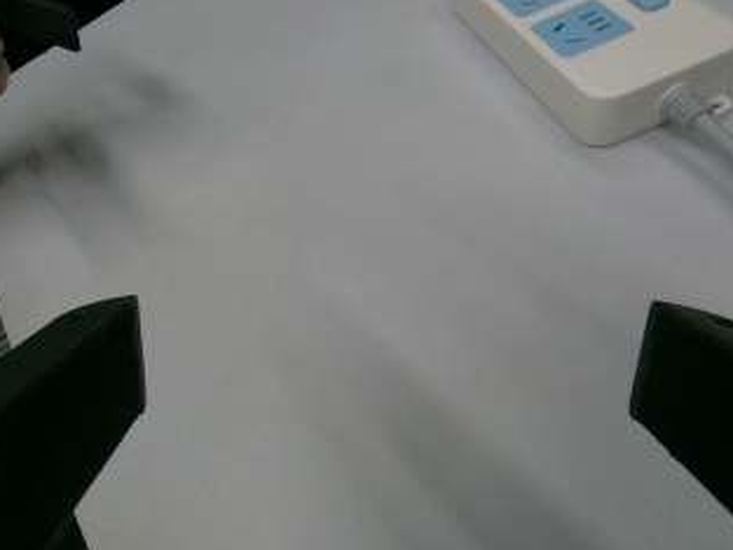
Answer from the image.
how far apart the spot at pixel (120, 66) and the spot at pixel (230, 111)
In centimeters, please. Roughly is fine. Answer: 16 cm
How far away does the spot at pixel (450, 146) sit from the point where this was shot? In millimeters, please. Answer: 262 mm
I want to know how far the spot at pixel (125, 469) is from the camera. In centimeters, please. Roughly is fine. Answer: 21 cm
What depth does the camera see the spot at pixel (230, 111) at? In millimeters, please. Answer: 334 mm
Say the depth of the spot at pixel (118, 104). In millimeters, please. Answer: 380 mm
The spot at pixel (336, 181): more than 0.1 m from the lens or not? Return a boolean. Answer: true
